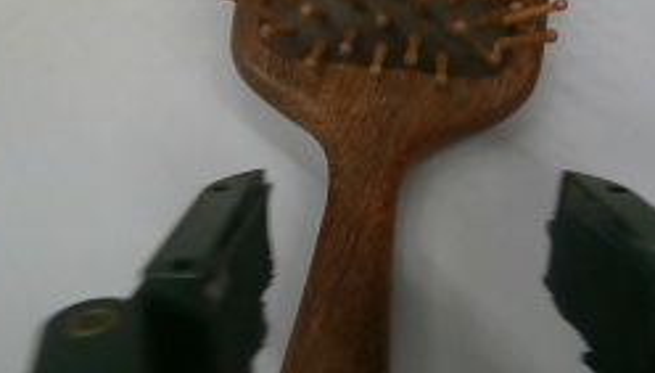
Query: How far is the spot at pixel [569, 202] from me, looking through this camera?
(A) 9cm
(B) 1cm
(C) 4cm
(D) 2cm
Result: A
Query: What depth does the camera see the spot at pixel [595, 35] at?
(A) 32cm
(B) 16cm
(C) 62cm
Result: B
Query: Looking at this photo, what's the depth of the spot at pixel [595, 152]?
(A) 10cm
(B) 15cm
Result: B
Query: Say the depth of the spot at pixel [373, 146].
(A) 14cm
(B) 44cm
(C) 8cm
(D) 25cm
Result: A
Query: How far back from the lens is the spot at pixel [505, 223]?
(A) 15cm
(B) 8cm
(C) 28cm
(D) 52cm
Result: A
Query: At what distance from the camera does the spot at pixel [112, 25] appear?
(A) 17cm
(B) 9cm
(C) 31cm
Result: A
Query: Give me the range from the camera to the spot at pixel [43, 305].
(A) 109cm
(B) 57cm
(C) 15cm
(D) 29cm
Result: C
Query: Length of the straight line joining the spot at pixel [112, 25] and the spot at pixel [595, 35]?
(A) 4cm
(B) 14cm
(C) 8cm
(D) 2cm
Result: B
